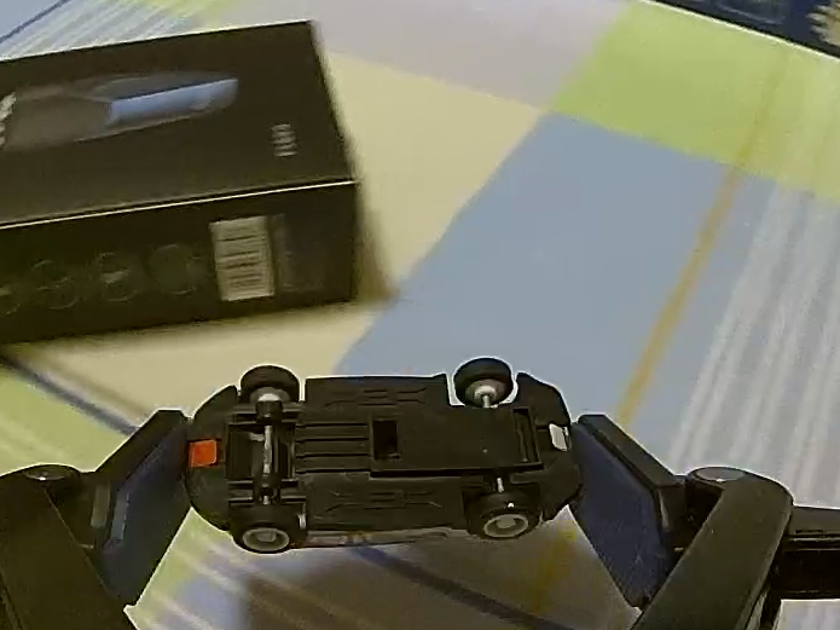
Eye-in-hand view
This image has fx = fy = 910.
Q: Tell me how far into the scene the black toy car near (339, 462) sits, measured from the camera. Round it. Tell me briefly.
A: The camera is separated from the black toy car near (339, 462) by 5 inches.
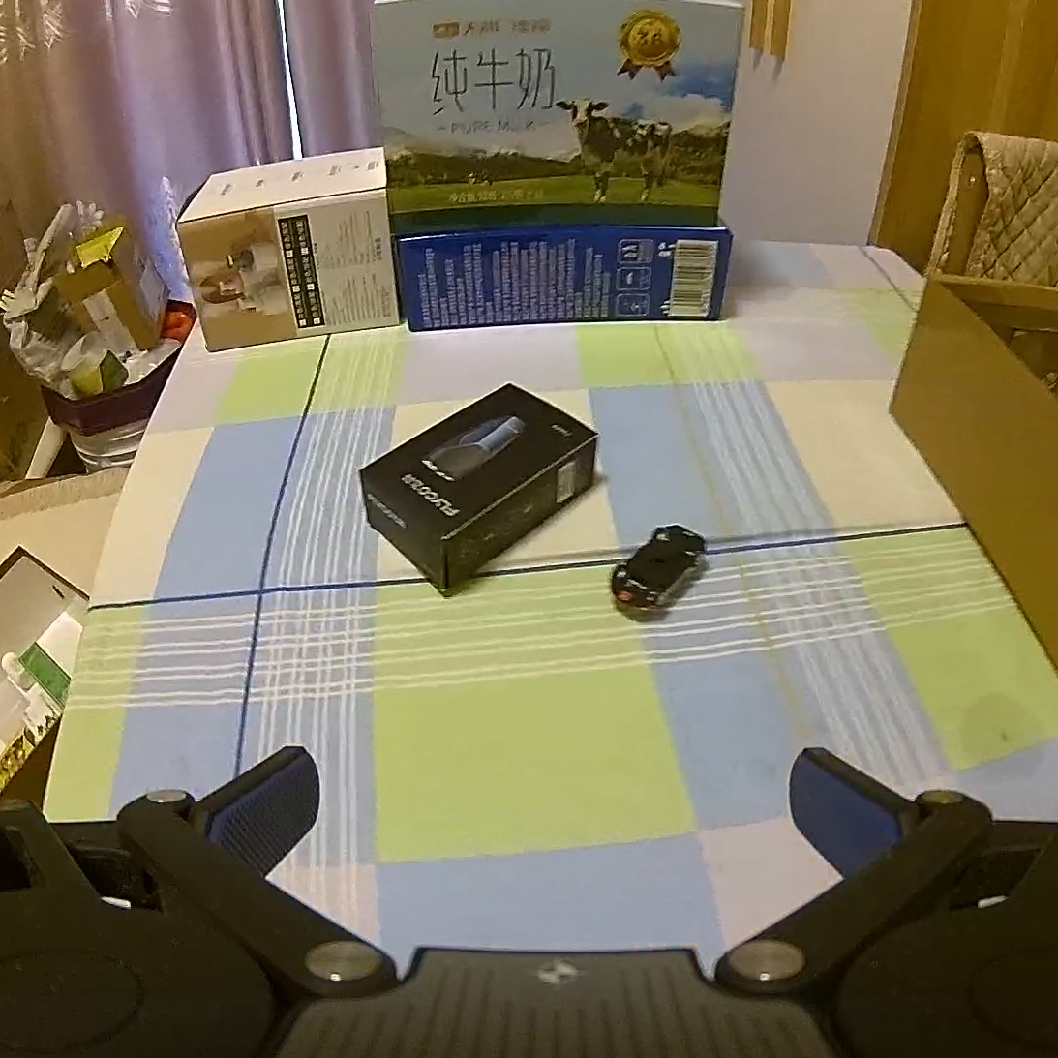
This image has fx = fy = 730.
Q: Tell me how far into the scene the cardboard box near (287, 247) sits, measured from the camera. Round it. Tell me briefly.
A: The camera is separated from the cardboard box near (287, 247) by 21 inches.
